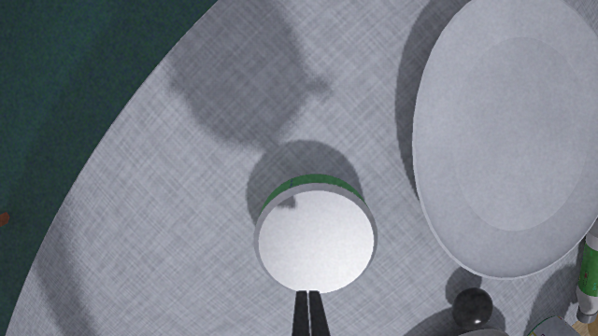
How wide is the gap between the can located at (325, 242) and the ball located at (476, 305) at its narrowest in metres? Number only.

0.10

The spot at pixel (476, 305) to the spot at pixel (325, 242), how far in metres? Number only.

0.15

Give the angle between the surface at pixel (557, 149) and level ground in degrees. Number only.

0

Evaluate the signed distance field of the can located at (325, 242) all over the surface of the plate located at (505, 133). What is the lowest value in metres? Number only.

0.04

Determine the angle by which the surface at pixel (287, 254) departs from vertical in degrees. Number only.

90

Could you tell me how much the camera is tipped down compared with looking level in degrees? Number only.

78

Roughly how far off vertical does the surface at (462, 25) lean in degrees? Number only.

60

